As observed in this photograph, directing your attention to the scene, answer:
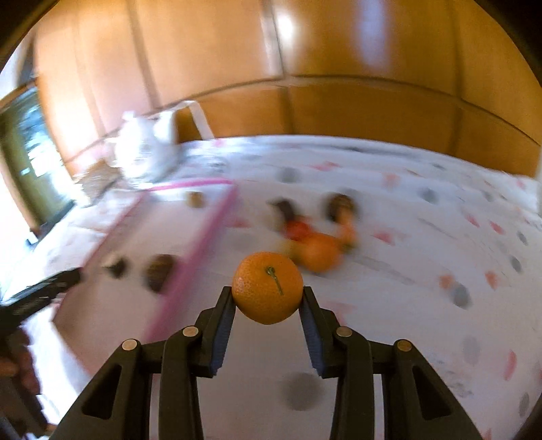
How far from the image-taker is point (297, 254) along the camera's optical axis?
202mm

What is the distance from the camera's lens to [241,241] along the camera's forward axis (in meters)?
0.245

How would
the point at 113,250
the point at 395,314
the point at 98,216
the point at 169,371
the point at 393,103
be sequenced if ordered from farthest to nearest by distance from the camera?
the point at 98,216, the point at 393,103, the point at 113,250, the point at 395,314, the point at 169,371

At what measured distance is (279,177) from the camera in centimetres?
32.7

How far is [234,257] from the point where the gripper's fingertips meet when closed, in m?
0.105

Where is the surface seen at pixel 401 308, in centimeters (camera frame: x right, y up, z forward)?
(12.4, -6.7, 15.4)

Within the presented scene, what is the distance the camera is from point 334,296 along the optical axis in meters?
0.178

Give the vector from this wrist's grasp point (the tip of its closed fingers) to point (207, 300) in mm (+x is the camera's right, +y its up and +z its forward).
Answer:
(-59, -26, 61)

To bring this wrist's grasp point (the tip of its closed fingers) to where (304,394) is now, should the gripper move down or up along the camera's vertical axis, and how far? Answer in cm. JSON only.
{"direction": "down", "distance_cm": 7.9}

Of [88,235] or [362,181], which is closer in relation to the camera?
[362,181]

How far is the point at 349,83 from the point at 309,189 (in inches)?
10.12

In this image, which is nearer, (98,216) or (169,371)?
(169,371)

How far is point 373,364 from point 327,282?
129 mm

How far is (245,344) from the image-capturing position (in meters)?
0.155

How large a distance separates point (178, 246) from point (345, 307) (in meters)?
0.206

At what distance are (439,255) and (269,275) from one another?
0.714 ft

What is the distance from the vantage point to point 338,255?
189 millimetres

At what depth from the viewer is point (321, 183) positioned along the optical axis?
0.998ft

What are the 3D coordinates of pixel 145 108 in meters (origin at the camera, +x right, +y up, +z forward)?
(-0.374, 0.395, 0.474)

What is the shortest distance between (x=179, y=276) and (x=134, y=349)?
12.7cm

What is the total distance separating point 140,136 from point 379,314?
529mm

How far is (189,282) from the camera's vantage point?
0.669ft

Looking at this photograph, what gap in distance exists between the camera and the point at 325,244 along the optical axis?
0.186 m

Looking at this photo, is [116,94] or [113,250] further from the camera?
[116,94]

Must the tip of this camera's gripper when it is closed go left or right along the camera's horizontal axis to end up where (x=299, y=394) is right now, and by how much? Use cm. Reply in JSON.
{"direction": "right", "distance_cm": 2.3}

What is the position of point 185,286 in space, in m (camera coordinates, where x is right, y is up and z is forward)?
(-0.082, -0.051, 0.195)

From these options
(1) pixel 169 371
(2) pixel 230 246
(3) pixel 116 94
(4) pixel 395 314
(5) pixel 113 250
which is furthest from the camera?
(3) pixel 116 94
